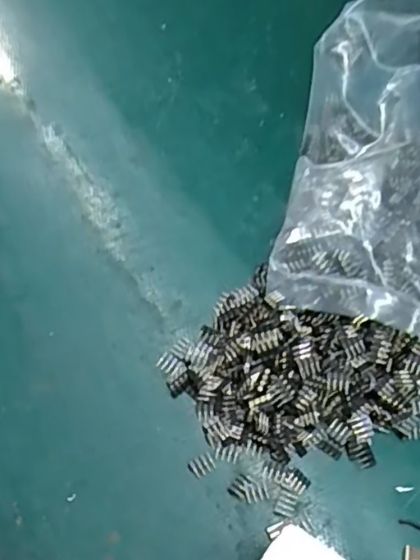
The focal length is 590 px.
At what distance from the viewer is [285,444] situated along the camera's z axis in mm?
230

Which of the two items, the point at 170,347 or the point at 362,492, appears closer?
the point at 362,492

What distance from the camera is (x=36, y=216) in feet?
0.94

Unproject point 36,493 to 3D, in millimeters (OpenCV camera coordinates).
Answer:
(-68, 83, 217)

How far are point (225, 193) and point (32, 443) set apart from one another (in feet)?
0.49

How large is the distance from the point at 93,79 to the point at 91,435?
19.4cm

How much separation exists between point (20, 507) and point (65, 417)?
0.04 metres

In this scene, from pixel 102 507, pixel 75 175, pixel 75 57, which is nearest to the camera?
pixel 102 507

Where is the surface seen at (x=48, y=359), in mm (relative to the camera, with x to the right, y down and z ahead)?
(-69, 35, 250)

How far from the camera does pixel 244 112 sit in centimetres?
32.6

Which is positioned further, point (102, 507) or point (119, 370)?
point (119, 370)

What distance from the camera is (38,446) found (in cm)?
22.9

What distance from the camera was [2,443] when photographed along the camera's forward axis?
0.749 ft

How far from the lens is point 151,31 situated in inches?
13.91

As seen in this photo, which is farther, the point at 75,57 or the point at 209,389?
the point at 75,57

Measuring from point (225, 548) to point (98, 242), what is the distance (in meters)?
0.15

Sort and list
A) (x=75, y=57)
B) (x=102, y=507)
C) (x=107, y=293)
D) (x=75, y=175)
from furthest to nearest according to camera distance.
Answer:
(x=75, y=57)
(x=75, y=175)
(x=107, y=293)
(x=102, y=507)

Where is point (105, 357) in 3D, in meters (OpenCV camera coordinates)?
(-0.045, 0.034, 0.252)

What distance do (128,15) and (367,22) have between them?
0.424ft

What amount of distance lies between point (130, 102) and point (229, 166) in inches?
2.49

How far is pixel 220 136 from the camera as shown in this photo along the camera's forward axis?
32.0cm

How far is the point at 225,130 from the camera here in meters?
0.32

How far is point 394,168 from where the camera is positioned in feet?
0.95
